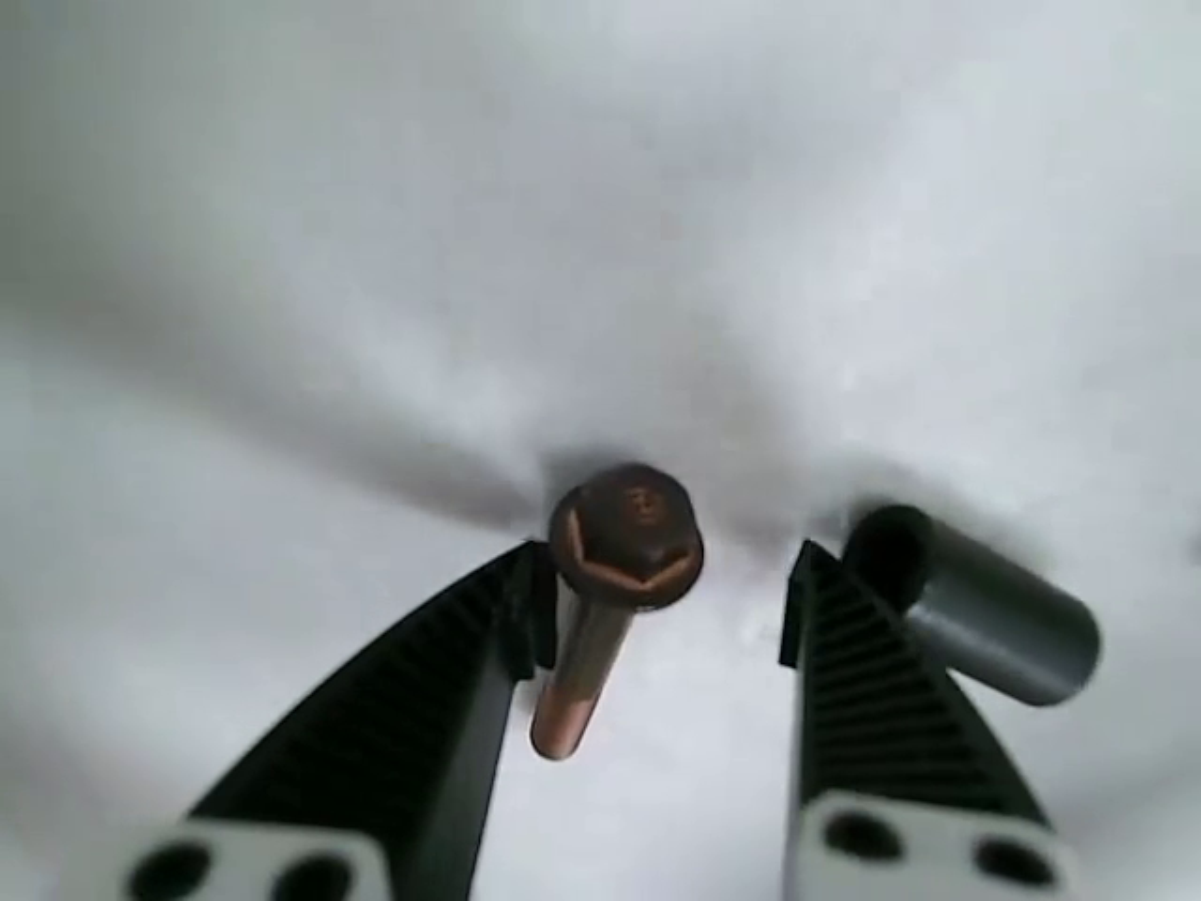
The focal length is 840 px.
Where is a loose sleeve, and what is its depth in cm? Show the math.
Position in the image: (976, 601)
Edge pixels: (846, 542), (1086, 681)
Apparent size = √((1086 - 846)² + (681 - 542)²) = 277 px
Actual size ≈ 4.5 cm
Depth = focal length × actual size / apparent size = 840 × 4.5 / 277 = 13.6 cm
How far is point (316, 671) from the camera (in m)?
0.16
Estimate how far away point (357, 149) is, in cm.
9.6
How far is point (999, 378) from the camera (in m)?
0.12
